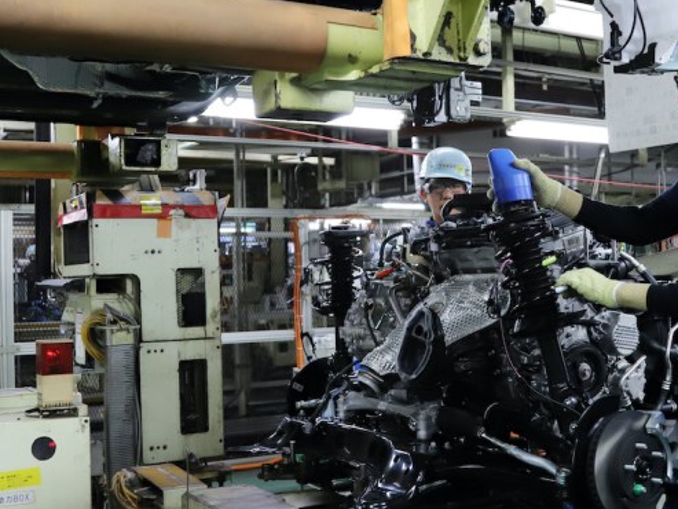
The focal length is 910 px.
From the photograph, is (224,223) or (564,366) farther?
(224,223)

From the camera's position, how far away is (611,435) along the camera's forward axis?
126 inches

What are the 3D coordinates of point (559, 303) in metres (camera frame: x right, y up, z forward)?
(0.84, -0.19, 3.43)

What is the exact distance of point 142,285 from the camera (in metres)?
5.42

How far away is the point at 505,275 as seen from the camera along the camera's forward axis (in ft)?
11.6

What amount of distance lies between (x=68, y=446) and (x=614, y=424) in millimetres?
1950

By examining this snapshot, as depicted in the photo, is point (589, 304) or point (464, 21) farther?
point (589, 304)

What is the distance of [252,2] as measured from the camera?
8.49ft

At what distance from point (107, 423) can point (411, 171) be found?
22.5 feet

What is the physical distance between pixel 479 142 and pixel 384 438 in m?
8.57

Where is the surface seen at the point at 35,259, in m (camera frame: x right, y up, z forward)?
(-2.20, -0.03, 6.79)

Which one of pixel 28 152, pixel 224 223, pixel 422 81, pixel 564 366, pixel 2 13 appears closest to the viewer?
pixel 2 13

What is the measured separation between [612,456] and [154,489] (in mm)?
2058

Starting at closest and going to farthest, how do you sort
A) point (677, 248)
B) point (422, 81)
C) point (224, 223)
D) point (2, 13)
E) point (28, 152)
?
1. point (2, 13)
2. point (422, 81)
3. point (28, 152)
4. point (677, 248)
5. point (224, 223)

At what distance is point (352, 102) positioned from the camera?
3078 millimetres

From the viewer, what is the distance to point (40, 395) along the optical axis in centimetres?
332

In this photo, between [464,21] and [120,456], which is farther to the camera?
[120,456]

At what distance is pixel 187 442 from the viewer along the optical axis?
5.65 m

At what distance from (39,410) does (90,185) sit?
6.75 ft

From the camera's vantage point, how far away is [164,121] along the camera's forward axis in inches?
173

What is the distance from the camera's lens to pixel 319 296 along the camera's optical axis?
5.51 m

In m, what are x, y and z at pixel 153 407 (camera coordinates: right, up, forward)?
(-1.08, -0.90, 5.43)

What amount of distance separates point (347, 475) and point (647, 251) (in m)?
5.98
